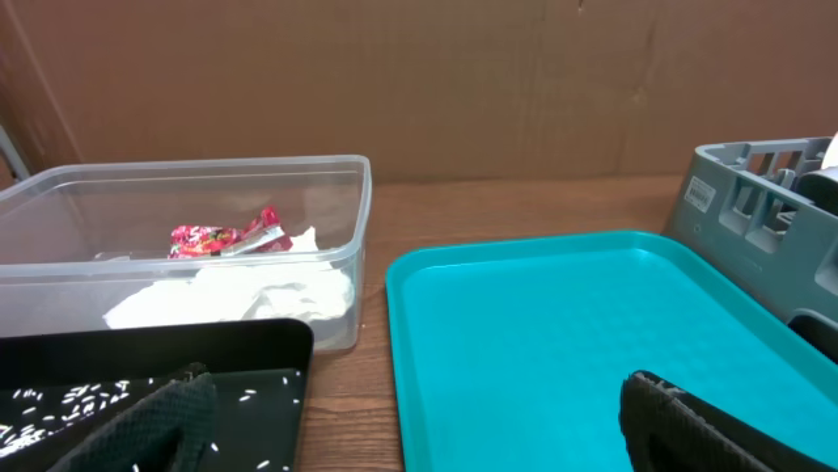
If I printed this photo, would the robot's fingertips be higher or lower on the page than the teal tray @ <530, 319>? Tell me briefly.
In the photo, the robot's fingertips appear lower than the teal tray @ <530, 319>.
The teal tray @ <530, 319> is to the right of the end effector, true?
Yes.
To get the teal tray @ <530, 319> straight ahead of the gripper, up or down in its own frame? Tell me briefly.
Go down.
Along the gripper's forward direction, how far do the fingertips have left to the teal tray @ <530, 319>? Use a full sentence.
Projected onto the approach axis, the distance from the fingertips to the teal tray @ <530, 319> comes to 0.22 m.
